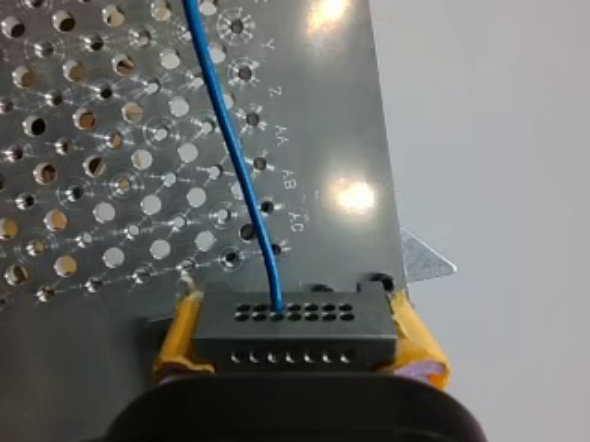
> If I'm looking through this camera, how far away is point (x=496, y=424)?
0.332 m.
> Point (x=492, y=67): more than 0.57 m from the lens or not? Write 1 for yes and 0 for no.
0
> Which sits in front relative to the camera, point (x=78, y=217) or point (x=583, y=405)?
Point (x=78, y=217).
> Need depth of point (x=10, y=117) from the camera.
0.230 m.
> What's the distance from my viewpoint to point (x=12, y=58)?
0.229 m.
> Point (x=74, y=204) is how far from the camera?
0.237 m.
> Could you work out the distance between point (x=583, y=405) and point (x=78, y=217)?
0.310 m.
